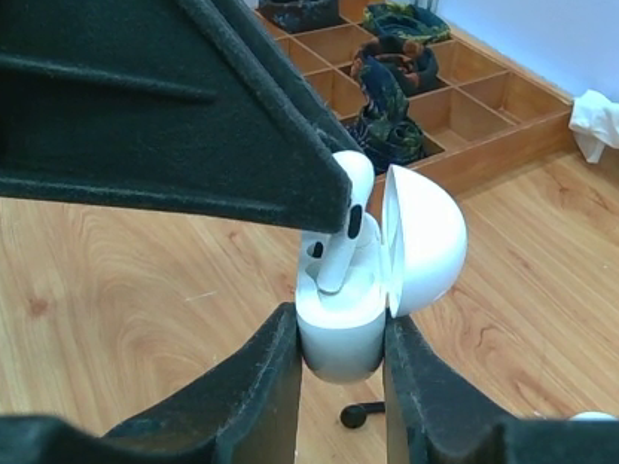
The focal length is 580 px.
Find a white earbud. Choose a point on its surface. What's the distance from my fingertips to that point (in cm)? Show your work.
Where the fingertips would meet: pixel (343, 320), depth: about 14.9 cm
White earbud: pixel (338, 252), depth: about 12.9 cm
Forward = object depth - fingertip depth = 12.9 - 14.9 = -2.0 cm
Right of the fingertips: about 0.0 cm
Down from the fingertips: about -1.8 cm
Distance = sqrt(forward^2 + right^2 + down^2) = sqrt((-2.0)^2 + 0.0^2 + (-1.8)^2) = 2.7 cm
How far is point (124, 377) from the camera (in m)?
0.348
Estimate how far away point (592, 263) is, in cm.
46.6
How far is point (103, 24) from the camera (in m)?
0.107
